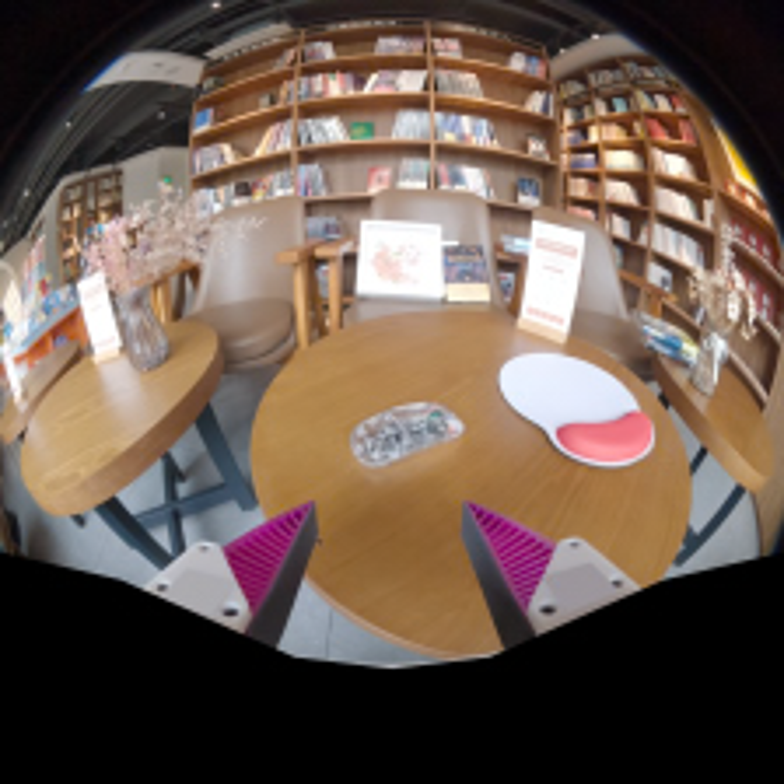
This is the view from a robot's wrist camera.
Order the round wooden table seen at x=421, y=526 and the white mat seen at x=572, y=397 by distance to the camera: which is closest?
the round wooden table
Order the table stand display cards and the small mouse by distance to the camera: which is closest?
the small mouse
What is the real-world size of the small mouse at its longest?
approx. 0.109 m
